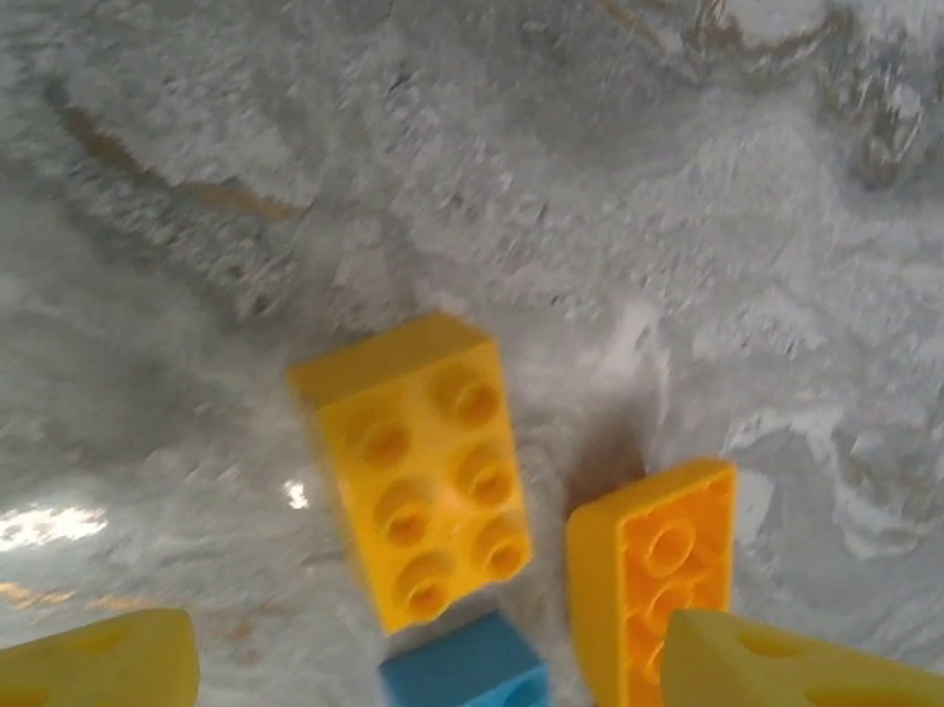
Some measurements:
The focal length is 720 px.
Which edge of the image, right or left, should be trimmed inward to remove the yellow brick at pixel column 649, row 546 while keeping the blue brick at pixel column 469, row 693? right
In a Ken Burns effect going from the yellow brick at pixel column 649, row 546 to the blue brick at pixel column 469, row 693, does the view drift right or left? left
